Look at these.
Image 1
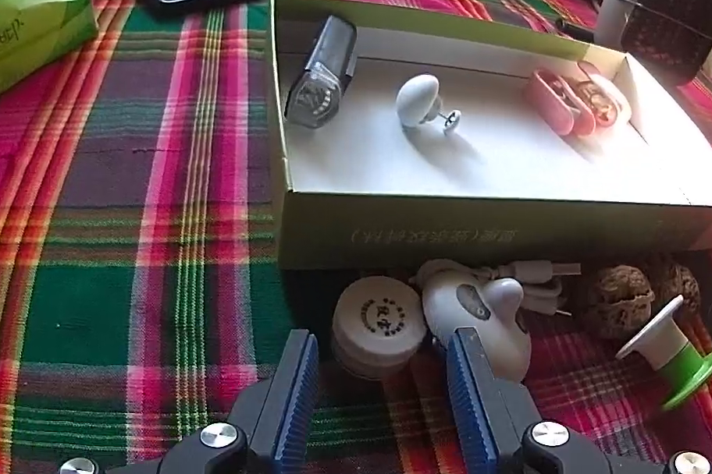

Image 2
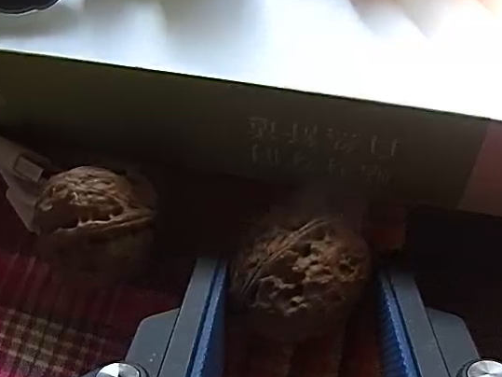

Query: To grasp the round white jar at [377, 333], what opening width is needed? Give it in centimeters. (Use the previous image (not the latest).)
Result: 2.7 cm.
